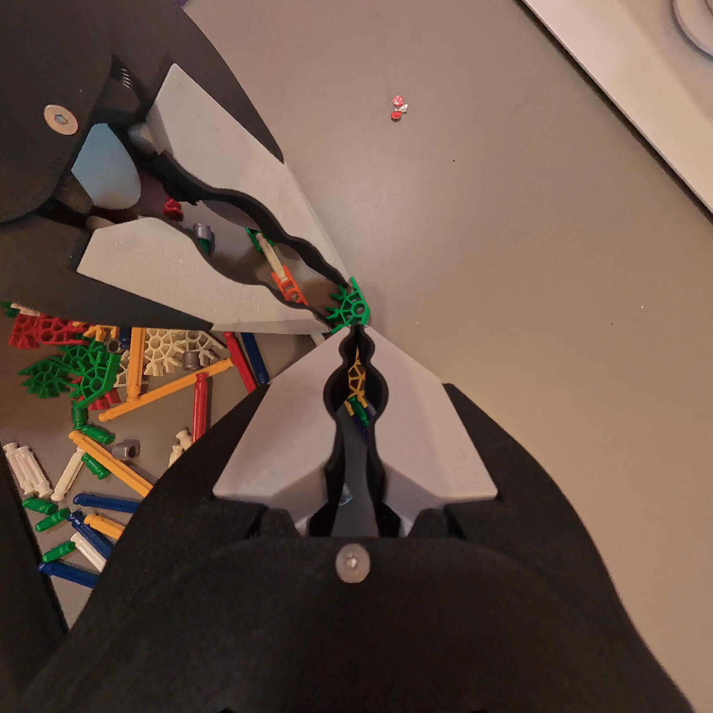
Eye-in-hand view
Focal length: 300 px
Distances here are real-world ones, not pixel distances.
(1) Straight-line distance, the spot at column 631, row 452 to the spot at column 409, row 323?
Solution: 123 millimetres
(2) In three-dimensional space, how far apart are the spot at column 693, row 371 and the spot at column 79, row 218?
Solution: 256 millimetres
(3) Pick the nearer of the spot at column 304, row 351 and the spot at column 79, row 218.
Solution: the spot at column 79, row 218
(4) How far from the camera would you say the spot at column 362, row 288 is?
Solution: 167 millimetres
